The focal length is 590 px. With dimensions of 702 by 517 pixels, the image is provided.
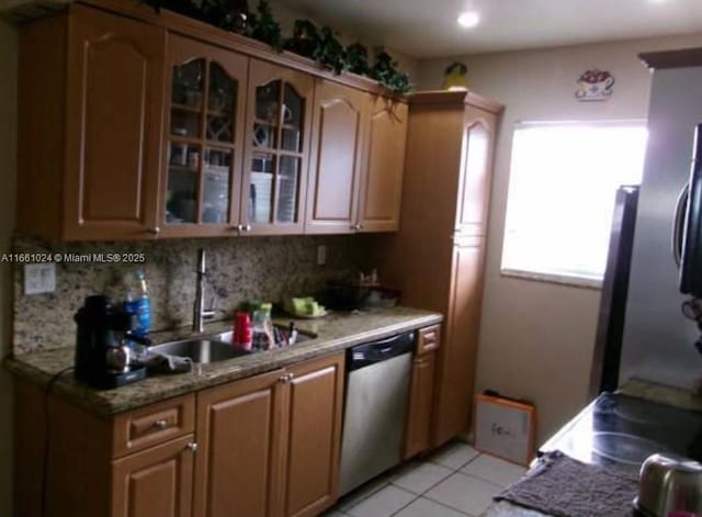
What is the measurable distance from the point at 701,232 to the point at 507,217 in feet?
6.64

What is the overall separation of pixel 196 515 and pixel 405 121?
95.3 inches

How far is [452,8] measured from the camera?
2.92 m

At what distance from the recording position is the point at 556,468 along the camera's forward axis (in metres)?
1.49

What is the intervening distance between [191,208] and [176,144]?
0.87 feet

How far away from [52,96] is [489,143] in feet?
8.31

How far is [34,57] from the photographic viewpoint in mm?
2064

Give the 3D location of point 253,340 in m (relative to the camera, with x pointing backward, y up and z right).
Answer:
(-2.72, -0.38, -0.45)

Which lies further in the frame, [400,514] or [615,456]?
[400,514]

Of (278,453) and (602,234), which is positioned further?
(602,234)

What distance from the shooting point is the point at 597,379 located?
265cm

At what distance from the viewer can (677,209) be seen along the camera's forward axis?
2.01 metres

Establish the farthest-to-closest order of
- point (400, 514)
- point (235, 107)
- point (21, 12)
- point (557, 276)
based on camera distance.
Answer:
1. point (557, 276)
2. point (400, 514)
3. point (235, 107)
4. point (21, 12)

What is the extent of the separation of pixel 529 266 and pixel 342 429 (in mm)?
1658

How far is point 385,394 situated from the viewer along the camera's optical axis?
314 cm

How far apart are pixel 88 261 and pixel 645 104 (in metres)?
2.95

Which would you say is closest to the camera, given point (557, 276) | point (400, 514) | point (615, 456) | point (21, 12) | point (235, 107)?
point (615, 456)

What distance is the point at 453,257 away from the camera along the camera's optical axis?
352 centimetres

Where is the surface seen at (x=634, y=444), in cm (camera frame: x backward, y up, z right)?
(-169, -53, 81)

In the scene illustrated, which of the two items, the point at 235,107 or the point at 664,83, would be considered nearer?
the point at 664,83

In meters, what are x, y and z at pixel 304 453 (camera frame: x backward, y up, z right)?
(-2.67, -0.88, -0.21)

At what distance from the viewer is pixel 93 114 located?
204cm

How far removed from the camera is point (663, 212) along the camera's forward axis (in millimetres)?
2146
